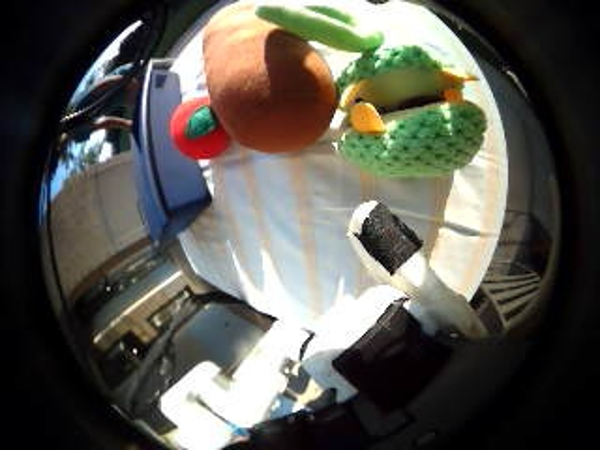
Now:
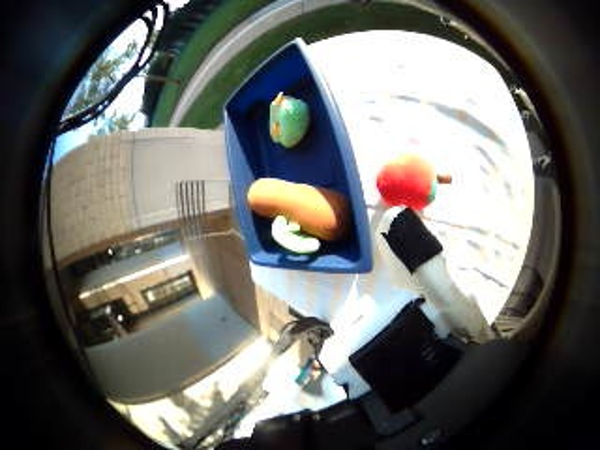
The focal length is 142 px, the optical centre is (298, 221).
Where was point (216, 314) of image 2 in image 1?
[219, 321]
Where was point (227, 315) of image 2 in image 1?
[229, 320]
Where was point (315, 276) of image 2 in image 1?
[214, 254]
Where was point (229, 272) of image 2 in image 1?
hidden
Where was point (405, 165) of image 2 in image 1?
[175, 116]
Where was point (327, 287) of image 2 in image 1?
[224, 264]
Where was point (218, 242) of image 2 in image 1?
hidden
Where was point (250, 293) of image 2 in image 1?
hidden
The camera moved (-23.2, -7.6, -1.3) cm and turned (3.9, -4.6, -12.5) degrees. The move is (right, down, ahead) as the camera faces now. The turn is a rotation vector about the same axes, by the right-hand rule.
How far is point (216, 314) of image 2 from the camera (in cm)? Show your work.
Same point in image 1: (219, 321)
Lens distortion: too large to triangulate
Depth by eye ≈ 297.9 cm
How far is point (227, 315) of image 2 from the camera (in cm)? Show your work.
Same point in image 1: (229, 320)
Lens distortion: too large to triangulate
Depth by eye ≈ 297.7 cm
